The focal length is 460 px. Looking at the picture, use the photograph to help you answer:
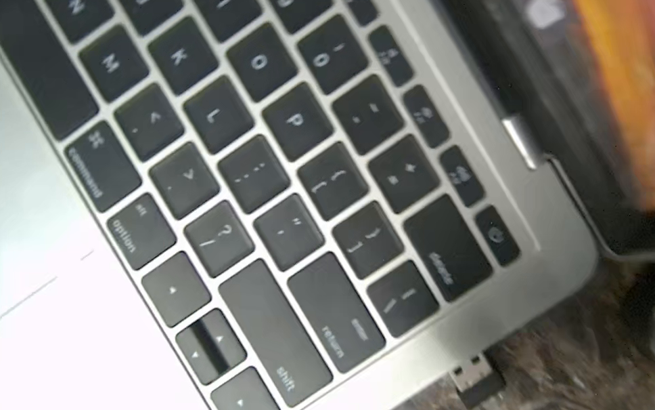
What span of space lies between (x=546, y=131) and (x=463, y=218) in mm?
33

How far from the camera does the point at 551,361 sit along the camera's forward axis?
0.432 ft

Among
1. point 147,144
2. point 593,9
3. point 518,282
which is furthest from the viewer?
point 147,144

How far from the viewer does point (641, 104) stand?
0.277 feet

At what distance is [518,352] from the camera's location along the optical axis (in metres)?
0.134

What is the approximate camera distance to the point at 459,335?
13.1 cm

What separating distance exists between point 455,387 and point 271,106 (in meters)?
0.098

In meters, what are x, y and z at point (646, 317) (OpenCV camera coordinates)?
(0.081, 0.027, 0.103)

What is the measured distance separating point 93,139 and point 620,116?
0.145m

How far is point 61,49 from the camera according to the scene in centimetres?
14.9

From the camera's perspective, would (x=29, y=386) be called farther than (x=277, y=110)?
Yes

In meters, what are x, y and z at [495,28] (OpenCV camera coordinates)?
(0.045, -0.043, 0.113)

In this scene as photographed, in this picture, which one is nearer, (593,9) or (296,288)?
(593,9)

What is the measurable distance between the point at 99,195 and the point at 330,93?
75 mm

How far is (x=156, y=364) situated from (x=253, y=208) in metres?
0.054

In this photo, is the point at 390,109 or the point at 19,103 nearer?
the point at 390,109

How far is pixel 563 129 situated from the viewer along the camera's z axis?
109 mm

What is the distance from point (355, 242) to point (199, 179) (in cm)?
4.9

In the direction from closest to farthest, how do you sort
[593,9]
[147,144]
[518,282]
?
[593,9] < [518,282] < [147,144]

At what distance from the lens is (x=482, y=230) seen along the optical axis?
0.419 ft

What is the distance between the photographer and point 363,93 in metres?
0.133

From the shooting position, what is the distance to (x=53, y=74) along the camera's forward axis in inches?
5.91

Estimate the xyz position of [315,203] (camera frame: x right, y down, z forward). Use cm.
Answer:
(-0.2, 0.0, 13.7)
